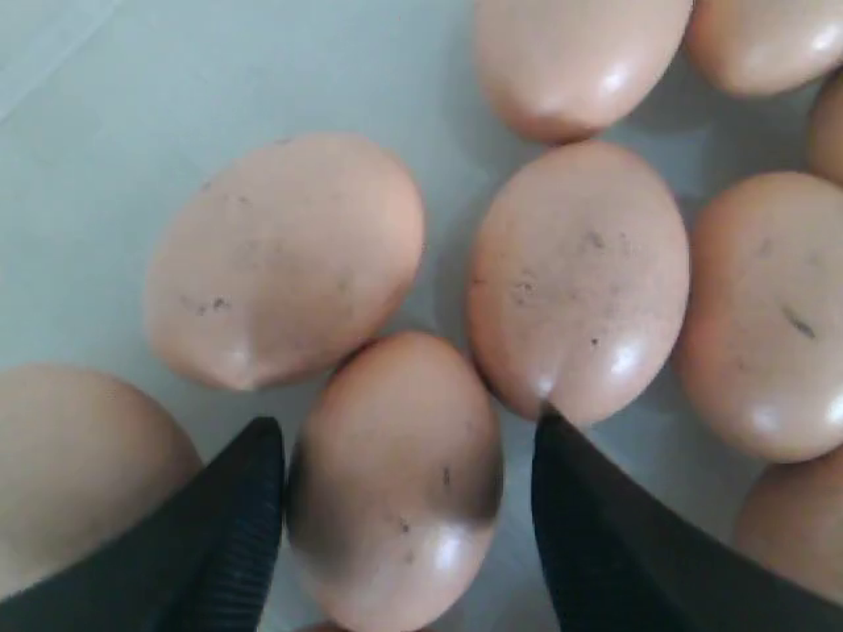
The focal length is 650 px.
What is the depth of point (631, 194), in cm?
11.5
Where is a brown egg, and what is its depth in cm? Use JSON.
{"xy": [287, 262], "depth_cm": 10.8}
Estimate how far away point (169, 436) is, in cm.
11.7
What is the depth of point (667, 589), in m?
0.067
